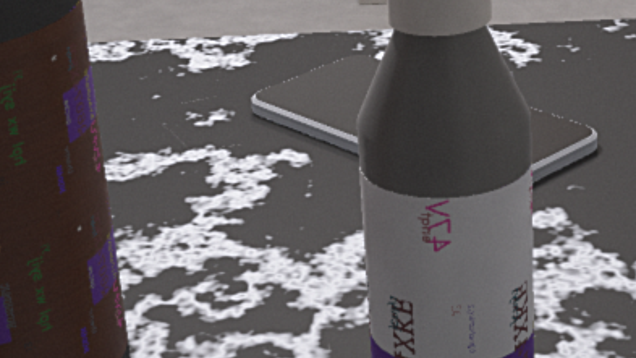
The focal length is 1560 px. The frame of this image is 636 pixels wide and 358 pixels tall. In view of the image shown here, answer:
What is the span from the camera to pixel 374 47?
2.627ft

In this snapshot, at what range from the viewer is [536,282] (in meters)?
0.570

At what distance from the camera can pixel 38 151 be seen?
0.415m

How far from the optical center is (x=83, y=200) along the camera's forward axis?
43.4 cm

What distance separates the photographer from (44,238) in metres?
0.425

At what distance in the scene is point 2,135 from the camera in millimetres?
407

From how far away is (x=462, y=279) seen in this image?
45.6 centimetres

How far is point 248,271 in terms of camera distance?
0.593 metres

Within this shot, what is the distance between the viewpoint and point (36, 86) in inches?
16.11
